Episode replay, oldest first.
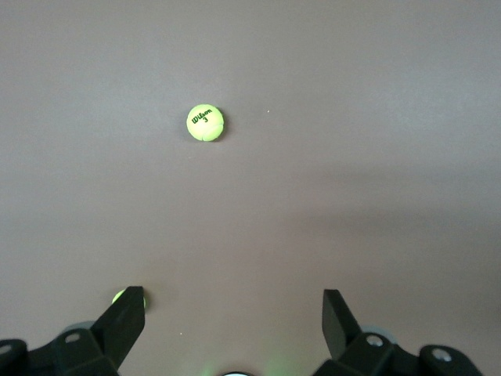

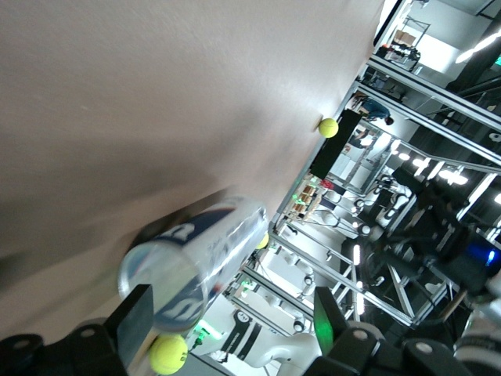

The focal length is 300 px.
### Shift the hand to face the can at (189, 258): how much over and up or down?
Correction is 34 millimeters to the left and 12 millimeters up.

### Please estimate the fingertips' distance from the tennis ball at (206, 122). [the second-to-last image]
My estimate: 448 millimeters.

